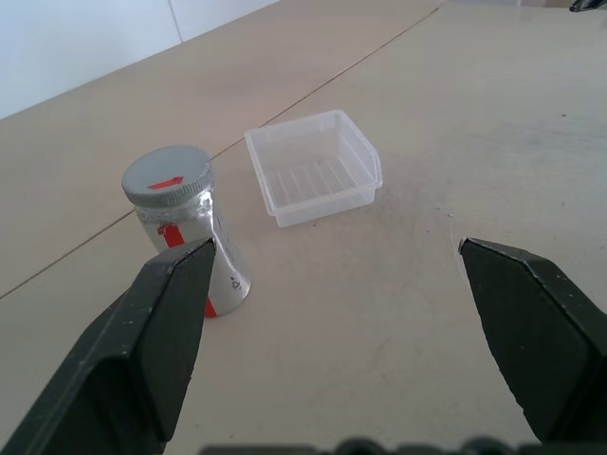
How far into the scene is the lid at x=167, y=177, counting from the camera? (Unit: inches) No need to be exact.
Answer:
Roughly 8 inches from the viewpoint.
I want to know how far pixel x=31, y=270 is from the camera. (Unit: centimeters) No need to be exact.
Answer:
About 32 centimeters from the camera.
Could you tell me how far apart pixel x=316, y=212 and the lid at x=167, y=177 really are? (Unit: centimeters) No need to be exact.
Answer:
It's about 14 centimeters.
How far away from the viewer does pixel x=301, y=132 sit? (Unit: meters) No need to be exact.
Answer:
Approximately 0.38 meters.
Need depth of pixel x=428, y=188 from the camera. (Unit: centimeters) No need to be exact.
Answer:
33 centimeters, roughly.
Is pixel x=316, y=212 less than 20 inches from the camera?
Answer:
Yes.
